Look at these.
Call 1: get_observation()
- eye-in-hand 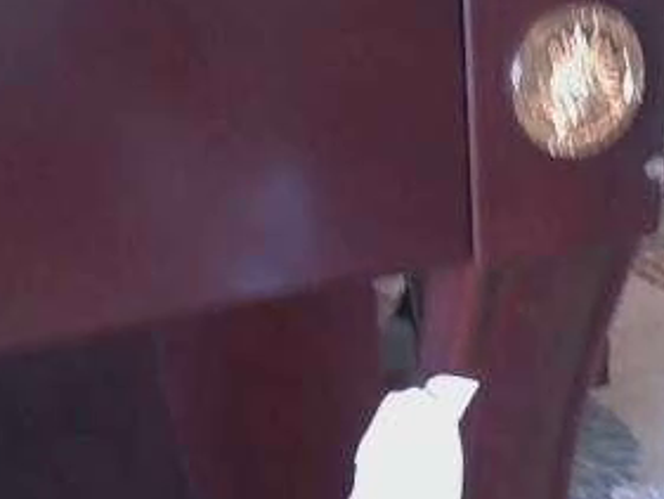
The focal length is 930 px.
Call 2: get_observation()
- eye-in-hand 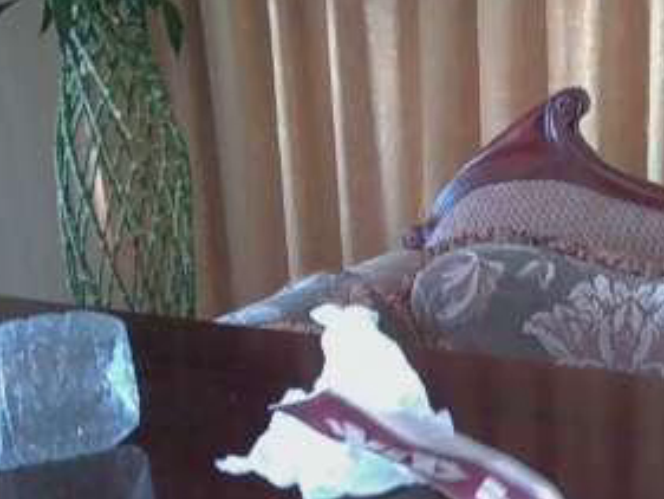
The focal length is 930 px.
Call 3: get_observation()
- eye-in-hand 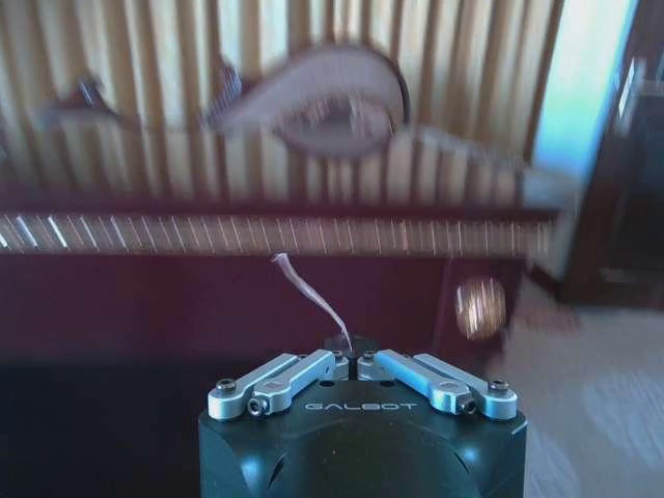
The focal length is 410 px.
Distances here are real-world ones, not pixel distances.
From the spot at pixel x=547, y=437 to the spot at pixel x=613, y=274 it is 38.0 inches.
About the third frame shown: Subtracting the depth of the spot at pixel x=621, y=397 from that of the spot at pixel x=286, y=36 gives 33.0 inches.
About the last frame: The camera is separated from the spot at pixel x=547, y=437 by 43.3 inches.
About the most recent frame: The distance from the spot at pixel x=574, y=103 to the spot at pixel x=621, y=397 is 48.1 inches.
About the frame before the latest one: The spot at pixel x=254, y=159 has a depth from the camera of 109.2 inches.
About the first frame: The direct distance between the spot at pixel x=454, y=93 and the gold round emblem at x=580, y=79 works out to 1.5 inches.
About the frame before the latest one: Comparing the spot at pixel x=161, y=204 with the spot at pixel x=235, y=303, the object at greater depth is the spot at pixel x=235, y=303.
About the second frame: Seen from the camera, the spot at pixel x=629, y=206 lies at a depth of 62.9 inches.
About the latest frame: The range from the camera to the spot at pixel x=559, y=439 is 43.2 inches.
